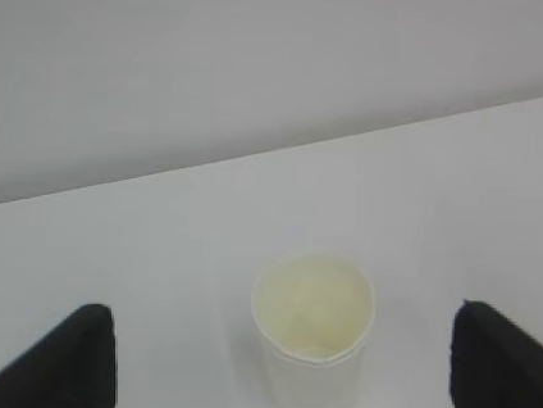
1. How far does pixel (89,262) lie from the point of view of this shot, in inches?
19.7 inches
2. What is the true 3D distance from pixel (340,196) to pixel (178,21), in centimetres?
19.9 centimetres
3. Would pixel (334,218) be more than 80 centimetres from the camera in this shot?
no
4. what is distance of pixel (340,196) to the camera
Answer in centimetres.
54.5 centimetres
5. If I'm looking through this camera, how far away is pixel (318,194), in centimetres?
55.0 centimetres
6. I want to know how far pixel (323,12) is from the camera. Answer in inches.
20.8 inches
